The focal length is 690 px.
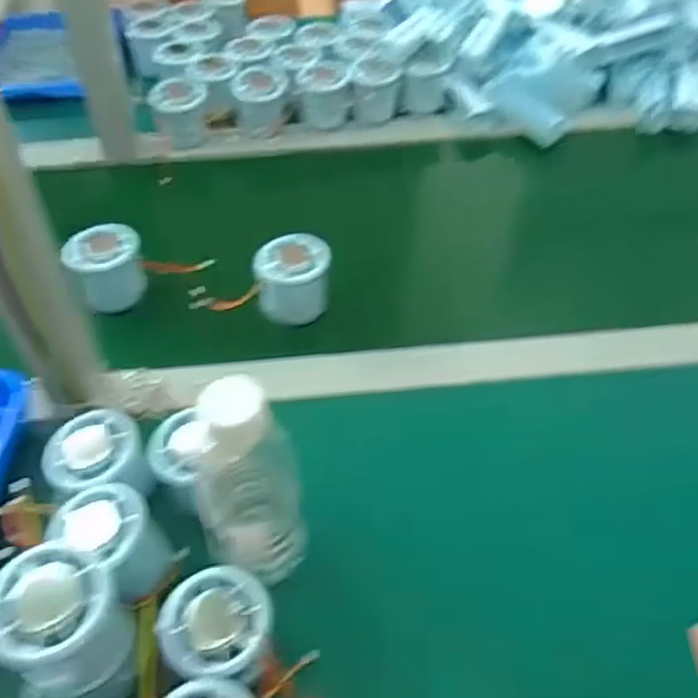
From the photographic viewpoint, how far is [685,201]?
35.45 inches

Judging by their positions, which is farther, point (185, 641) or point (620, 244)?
point (620, 244)

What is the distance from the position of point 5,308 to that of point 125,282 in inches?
6.46

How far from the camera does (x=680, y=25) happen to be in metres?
0.879

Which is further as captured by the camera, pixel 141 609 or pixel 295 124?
pixel 295 124

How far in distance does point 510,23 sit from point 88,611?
85.1 cm

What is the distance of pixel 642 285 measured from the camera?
97.0 centimetres

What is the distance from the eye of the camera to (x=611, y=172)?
93.4 cm

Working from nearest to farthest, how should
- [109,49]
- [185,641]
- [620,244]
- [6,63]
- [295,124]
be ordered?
[185,641]
[109,49]
[295,124]
[6,63]
[620,244]

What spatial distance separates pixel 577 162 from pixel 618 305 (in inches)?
8.30

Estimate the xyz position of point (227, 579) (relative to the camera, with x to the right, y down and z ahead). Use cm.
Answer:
(-7.0, 13.1, 39.6)

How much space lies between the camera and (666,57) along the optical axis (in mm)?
847

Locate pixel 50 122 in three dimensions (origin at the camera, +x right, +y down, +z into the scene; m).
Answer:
(-0.401, -0.304, 0.884)

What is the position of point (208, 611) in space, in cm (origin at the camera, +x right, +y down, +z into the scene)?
(-7.8, 14.4, 38.4)

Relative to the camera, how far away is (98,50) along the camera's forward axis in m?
0.650

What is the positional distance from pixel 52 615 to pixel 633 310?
87.6cm

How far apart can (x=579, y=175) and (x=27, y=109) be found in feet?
2.442

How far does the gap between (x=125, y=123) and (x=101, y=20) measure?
103 mm

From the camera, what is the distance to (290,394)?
1.742 ft

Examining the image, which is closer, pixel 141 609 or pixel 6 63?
pixel 141 609

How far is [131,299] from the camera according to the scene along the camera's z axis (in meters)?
0.594

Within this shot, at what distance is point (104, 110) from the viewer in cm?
68.1

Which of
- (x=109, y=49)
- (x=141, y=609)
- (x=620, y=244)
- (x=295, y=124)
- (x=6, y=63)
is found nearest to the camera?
(x=141, y=609)
